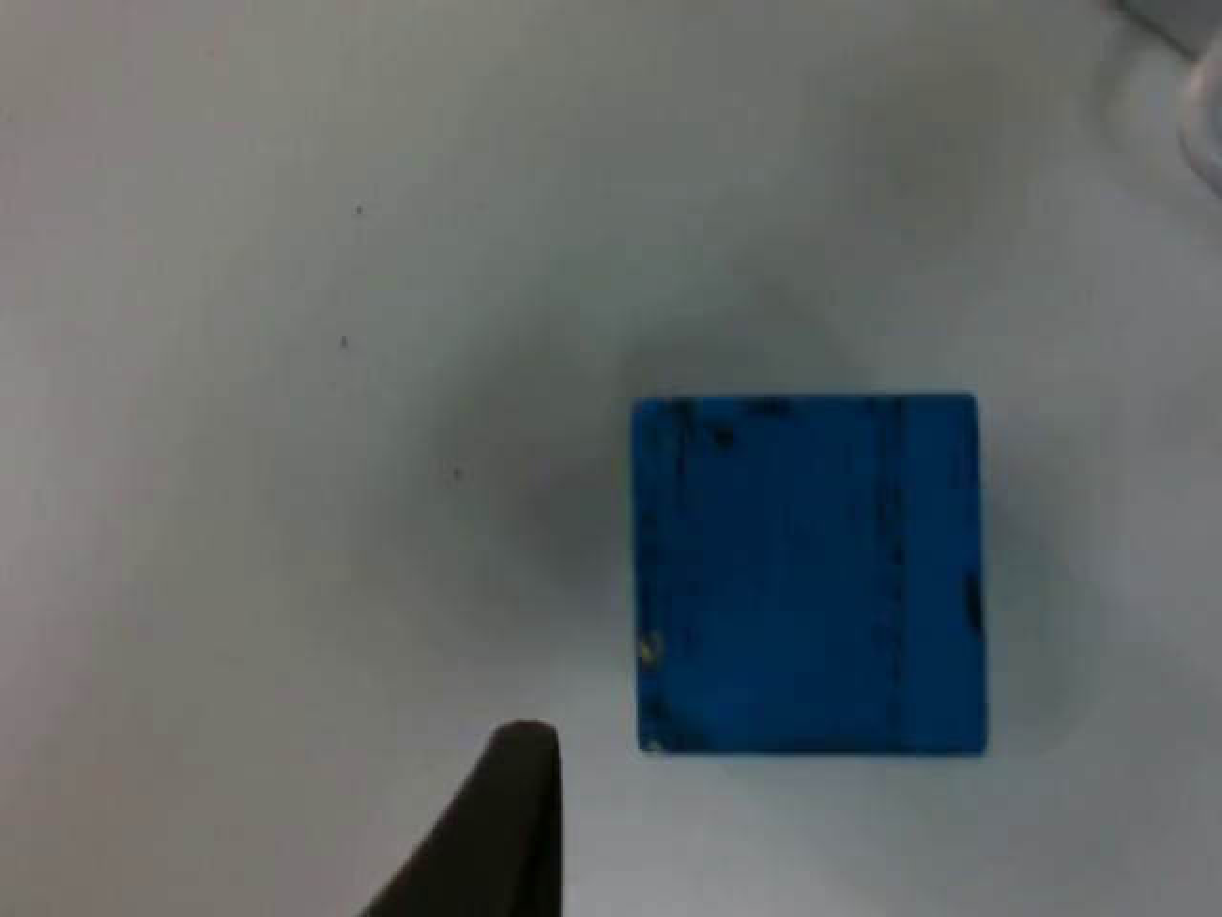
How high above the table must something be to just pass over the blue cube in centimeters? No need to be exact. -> Approximately 5 cm.
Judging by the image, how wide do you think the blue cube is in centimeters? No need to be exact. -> Approximately 5 cm.
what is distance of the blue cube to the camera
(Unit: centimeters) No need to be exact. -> Approximately 17 cm.
